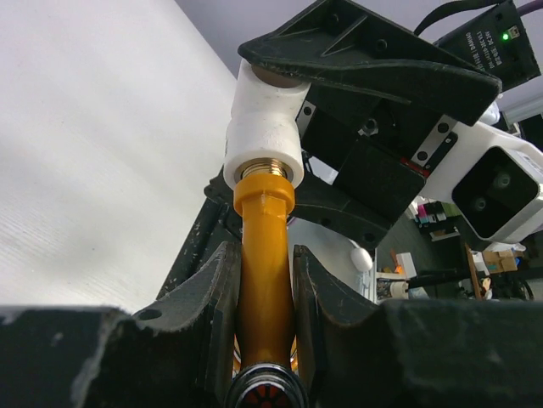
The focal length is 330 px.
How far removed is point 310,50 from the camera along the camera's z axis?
151 millimetres

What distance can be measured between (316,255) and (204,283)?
2.324 ft

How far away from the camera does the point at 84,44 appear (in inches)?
17.97

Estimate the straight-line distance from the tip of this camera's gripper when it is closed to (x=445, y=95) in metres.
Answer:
0.110

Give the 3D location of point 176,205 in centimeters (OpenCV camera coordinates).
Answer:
(-14.5, -0.1, 50.0)

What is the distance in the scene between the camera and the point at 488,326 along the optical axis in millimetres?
33

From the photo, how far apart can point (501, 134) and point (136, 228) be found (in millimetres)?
403

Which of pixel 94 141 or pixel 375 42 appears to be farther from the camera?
pixel 94 141

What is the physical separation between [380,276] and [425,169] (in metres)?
3.275

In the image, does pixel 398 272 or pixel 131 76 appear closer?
pixel 131 76

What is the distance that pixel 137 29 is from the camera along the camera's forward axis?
0.544 m

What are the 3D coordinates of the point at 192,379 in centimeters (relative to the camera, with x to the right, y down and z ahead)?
(-1.5, 3.2, 6.1)

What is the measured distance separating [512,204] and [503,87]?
9.3 centimetres

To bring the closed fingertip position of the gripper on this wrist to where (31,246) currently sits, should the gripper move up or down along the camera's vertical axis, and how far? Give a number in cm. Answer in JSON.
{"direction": "down", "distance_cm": 2.3}

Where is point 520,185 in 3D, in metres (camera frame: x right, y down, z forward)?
(0.132, -0.011, 0.175)

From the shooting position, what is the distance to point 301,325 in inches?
3.89

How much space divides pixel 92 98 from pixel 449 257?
17.255 feet

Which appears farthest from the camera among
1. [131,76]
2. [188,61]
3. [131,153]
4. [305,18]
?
[188,61]

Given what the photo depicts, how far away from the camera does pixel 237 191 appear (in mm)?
146

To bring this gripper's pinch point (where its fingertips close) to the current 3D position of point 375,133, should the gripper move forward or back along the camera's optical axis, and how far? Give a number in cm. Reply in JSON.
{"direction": "forward", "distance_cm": 6.2}

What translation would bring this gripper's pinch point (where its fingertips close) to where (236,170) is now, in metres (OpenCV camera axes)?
(-0.013, -0.034, 0.001)

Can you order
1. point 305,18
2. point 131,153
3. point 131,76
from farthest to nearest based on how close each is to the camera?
point 131,76 > point 131,153 > point 305,18

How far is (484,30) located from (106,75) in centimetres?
45.9

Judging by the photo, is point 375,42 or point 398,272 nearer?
point 375,42

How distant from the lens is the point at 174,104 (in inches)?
22.10

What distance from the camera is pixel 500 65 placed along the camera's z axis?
0.212m

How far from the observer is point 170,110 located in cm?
55.1
